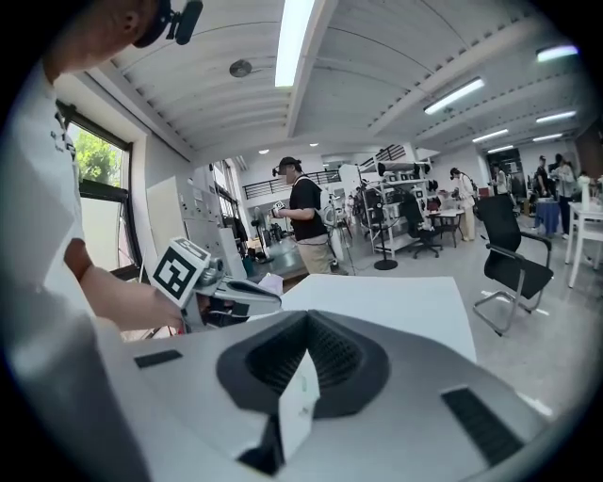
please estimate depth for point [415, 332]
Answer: 0.28 m.
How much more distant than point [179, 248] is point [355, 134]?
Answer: 2.55 m.
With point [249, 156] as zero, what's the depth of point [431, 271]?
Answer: -2.78 m.
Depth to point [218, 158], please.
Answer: 2.19 m.
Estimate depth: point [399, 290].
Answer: 0.48 m.
